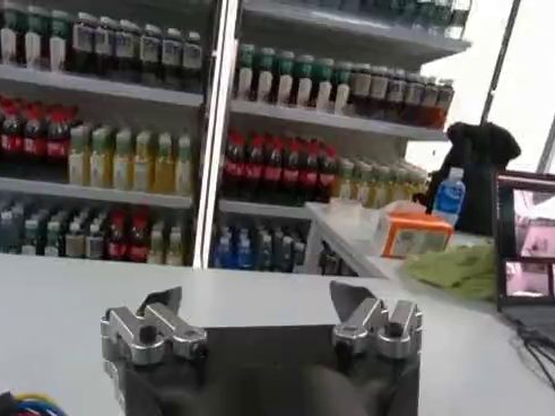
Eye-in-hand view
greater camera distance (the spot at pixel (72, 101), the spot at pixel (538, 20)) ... The spot at pixel (538, 20)
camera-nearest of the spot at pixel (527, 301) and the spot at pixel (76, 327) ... The spot at pixel (76, 327)
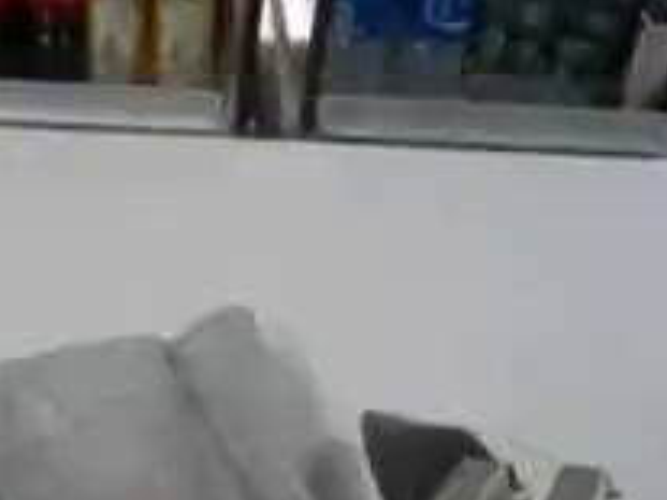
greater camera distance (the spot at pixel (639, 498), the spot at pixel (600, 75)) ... The spot at pixel (600, 75)
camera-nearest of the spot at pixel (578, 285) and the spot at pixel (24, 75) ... The spot at pixel (578, 285)
